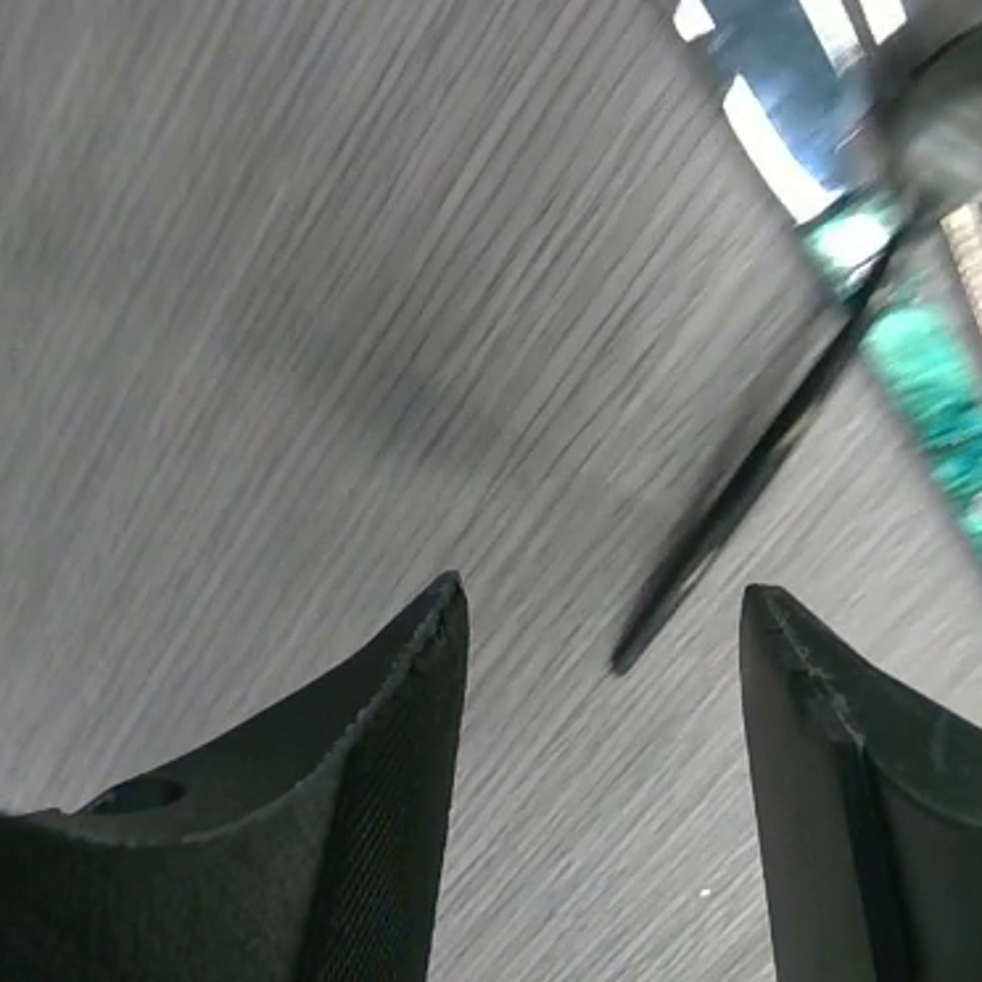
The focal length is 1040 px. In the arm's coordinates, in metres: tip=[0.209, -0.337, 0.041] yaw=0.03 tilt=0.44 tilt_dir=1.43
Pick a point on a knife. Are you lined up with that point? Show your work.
Knife: pixel (753, 1)
Spot straight below the gripper: (600, 500)
Offset right in the image ≈ 0.021 m
Offset up in the image ≈ 0.077 m
Image right, in the arm's axes = (cos(yaw), sin(yaw)) = (cos(0.03), sin(0.03)) = (1.000, 0.030)
Image up, in the arm's axes = (-sin(yaw), cos(yaw)) = (-0.030, 1.000)
Move = offset right × image right + offset up × image up = 0.021 × (1.000, 0.030) + 0.077 × (-0.030, 1.000) = (0.019, 0.078) m
Target = tip + move = (0.209, -0.337) + (0.019, 0.078) = (0.228, -0.259) m
Length of the move = √(0.019² + 0.078²) = 0.080 m
Lined up (within 0.02 m)? 0.080 ≥ 0.02, so no
